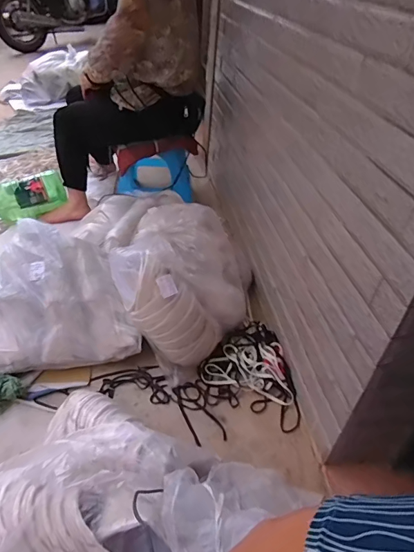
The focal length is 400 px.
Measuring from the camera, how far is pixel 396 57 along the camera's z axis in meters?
0.597

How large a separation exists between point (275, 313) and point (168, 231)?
381 mm

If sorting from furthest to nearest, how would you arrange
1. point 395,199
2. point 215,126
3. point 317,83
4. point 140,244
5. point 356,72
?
point 215,126, point 140,244, point 317,83, point 356,72, point 395,199

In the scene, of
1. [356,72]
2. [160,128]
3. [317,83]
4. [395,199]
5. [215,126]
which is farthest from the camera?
[215,126]

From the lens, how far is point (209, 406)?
0.988m

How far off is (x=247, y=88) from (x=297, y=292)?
30.47 inches

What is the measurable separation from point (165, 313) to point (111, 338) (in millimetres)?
180

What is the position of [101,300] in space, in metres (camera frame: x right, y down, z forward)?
(-0.281, 0.067, 1.038)

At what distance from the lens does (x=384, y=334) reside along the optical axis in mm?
633

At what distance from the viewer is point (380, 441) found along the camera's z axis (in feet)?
2.722

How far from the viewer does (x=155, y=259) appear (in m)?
0.962

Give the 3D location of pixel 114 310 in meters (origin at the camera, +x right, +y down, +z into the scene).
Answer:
(-0.250, 0.093, 1.048)

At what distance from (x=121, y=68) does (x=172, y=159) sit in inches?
15.15

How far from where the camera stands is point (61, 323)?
1004mm

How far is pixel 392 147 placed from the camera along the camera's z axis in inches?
23.99

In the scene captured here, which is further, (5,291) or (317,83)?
(5,291)

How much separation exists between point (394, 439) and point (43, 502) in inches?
26.70

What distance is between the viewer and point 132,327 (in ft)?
3.387

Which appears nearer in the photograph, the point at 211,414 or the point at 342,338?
the point at 342,338

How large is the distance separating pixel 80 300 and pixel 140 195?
581mm

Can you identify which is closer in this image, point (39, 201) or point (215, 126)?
point (39, 201)

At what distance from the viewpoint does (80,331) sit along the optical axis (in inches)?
40.09

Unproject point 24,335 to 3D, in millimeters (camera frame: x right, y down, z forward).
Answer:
(-463, 151, 974)
